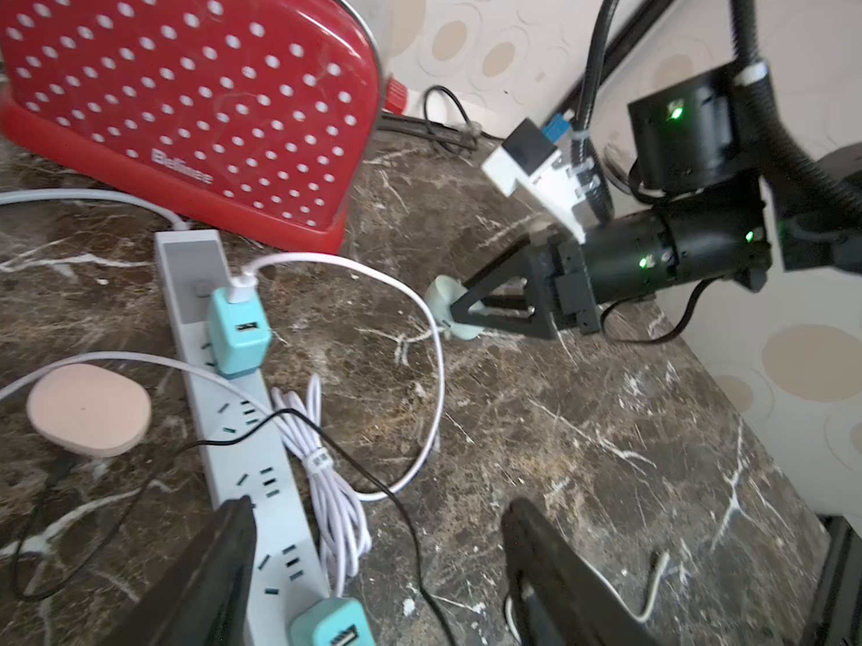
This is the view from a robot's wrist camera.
Test item: indicate whether the plug located at (240,335) is located left or right of the gripper. Reply in plain English.
Answer:
To line up with the plug located at (240,335), the gripper must shift left.
How much approach distance remains between the fingertips and the plug located at (240,335)? Reply in plain English.
Answer:
Ignoring sideways offset, the plug located at (240,335) is ahead of the fingertips along the approach axis by 5.0 inches.
